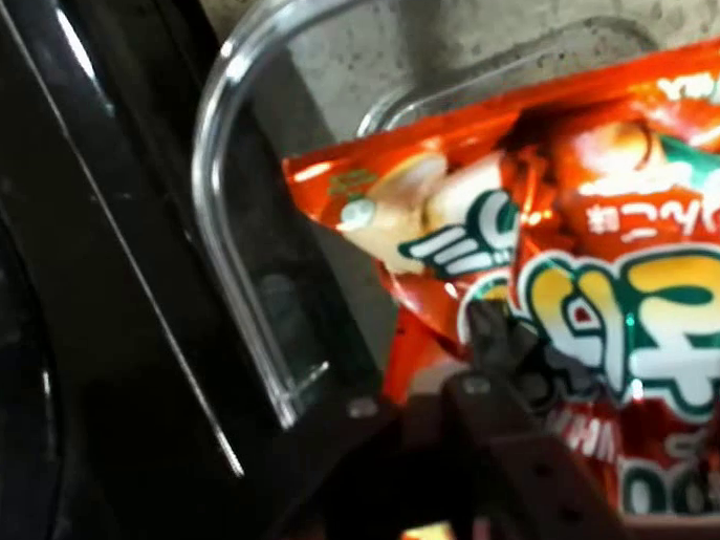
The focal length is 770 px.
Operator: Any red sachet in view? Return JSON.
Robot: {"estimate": true}
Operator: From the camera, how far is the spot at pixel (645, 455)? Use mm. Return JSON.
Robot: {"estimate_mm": 133}
